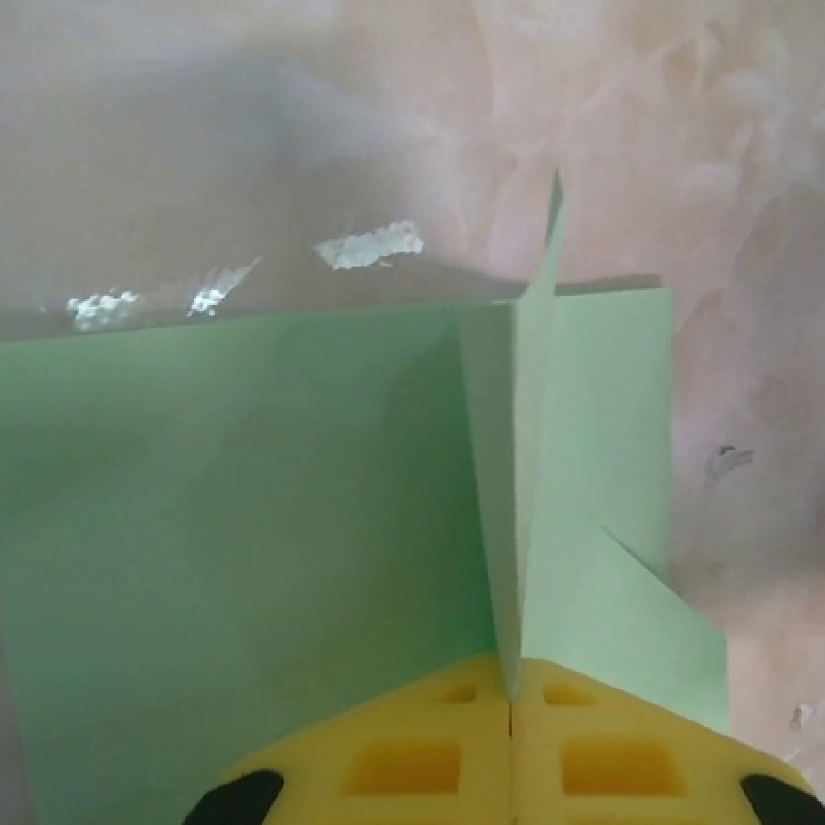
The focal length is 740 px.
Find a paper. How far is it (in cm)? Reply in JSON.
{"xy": [257, 522], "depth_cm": 8.3}
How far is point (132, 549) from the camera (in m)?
0.07
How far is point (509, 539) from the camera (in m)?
0.10
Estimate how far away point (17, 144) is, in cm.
6.6
